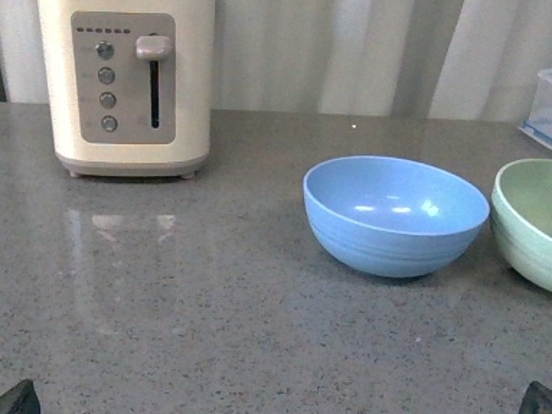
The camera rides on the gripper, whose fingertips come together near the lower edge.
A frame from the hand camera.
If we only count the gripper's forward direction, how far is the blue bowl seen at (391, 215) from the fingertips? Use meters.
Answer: 0.371
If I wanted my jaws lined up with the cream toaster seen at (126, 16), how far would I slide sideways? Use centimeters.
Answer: 8.5 left
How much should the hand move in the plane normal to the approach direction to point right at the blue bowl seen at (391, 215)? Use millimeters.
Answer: 137 right / 126 down
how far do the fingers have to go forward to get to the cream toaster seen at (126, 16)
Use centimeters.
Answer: 43.5
